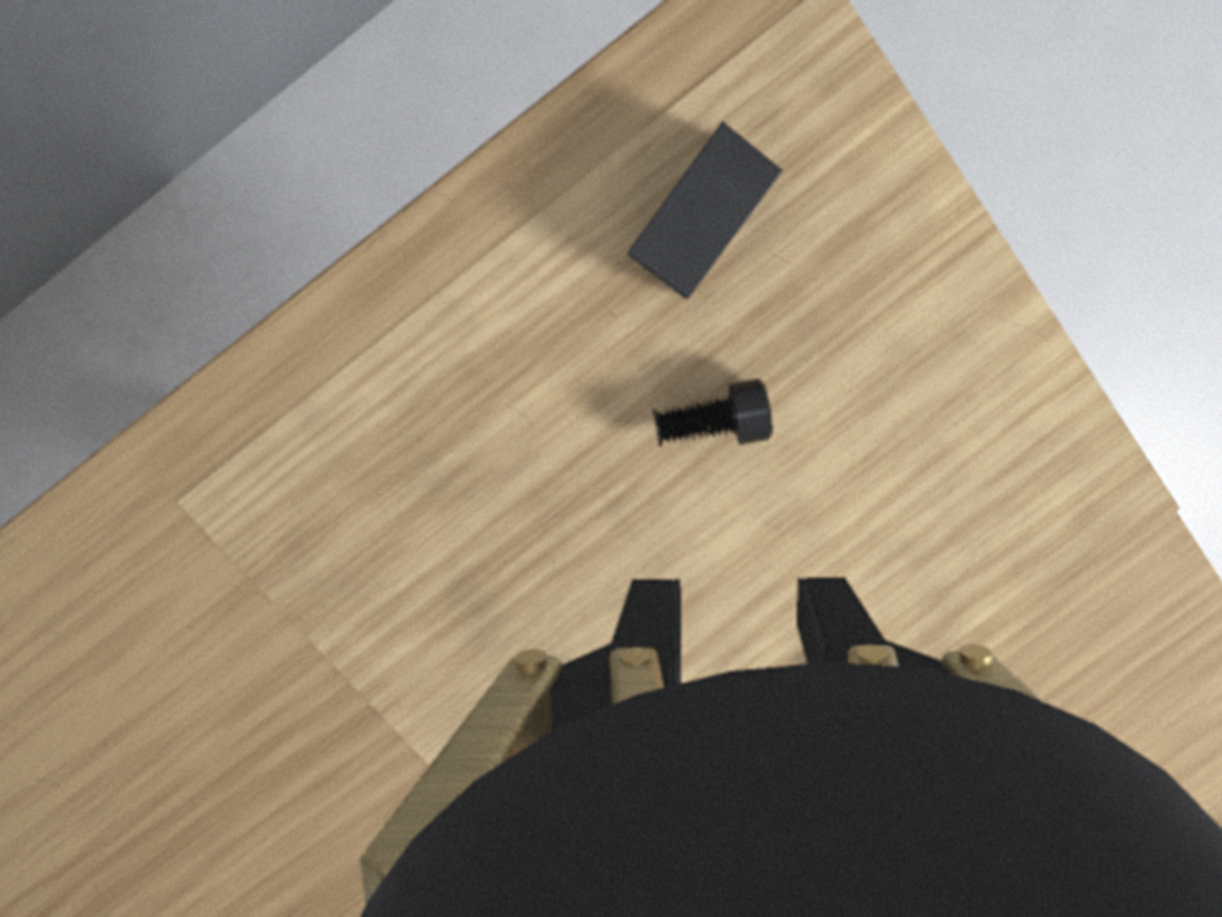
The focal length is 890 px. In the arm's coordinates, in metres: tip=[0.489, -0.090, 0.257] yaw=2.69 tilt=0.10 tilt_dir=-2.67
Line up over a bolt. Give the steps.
Bolt: pixel (722, 415)
Spot straight below the gripper: (670, 398)
Offset right in the picture ≈ 0.024 m
Offset up in the picture ≈ -0.006 m
Picture right, in the arm's axes = (cos(yaw), sin(yaw)) = (cos(2.69), sin(2.69)) = (-0.900, 0.436)
Picture up, in the arm's axes = (-sin(yaw), cos(yaw)) = (-0.436, -0.900)
Move = offset right · picture right + offset up · picture up = 0.024 · (-0.900, 0.436) + (-0.006) · (-0.436, -0.900) = (-0.019, 0.016) m
Target = tip + move = (0.489, -0.090) + (-0.019, 0.016) = (0.470, -0.074) m
Length of the move = √((-0.019)² + 0.016²) = 0.025 m
Lined up to begin with (within 0.02 m)? 0.025 ≥ 0.02, so no
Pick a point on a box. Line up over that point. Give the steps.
Box: pixel (705, 211)
Spot straight below the gripper: (670, 398)
Offset right in the picture ≈ 0.015 m
Offset up in the picture ≈ 0.087 m
Picture right, in the arm's axes = (cos(yaw), sin(yaw)) = (cos(2.69), sin(2.69)) = (-0.900, 0.436)
Picture up, in the arm's axes = (-sin(yaw), cos(yaw)) = (-0.436, -0.900)
Move = offset right · picture right + offset up · picture up = 0.015 · (-0.900, 0.436) + 0.087 · (-0.436, -0.900) = (-0.051, -0.072) m
Target = tip + move = (0.489, -0.090) + (-0.051, -0.072) = (0.438, -0.162) m
Length of the move = √((-0.051)² + (-0.072)²) = 0.088 m
Lined up to begin with (within 0.02 m)? 0.088 ≥ 0.02, so no
